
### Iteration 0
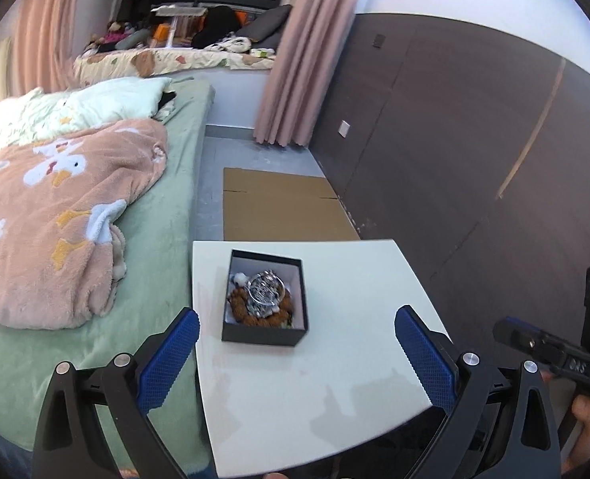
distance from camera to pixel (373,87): 111 centimeters.
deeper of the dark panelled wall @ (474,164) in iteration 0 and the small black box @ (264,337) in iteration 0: The dark panelled wall.
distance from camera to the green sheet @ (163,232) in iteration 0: 40 centimeters.

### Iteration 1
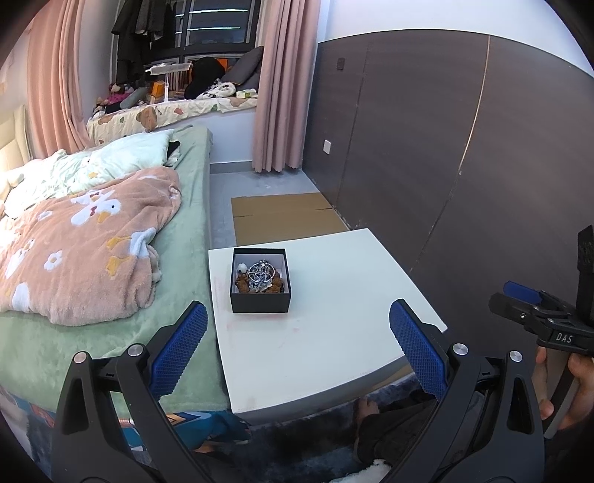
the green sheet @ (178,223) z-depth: 59 centimeters.
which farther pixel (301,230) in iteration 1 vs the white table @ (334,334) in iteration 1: Pixel (301,230) in iteration 1.
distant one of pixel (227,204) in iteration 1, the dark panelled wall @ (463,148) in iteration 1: Pixel (227,204) in iteration 1.
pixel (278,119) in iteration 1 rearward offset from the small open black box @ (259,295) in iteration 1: 123 centimeters.
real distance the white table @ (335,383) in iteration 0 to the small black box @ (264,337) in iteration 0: 12 centimeters.
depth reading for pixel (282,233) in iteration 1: 133 centimeters.
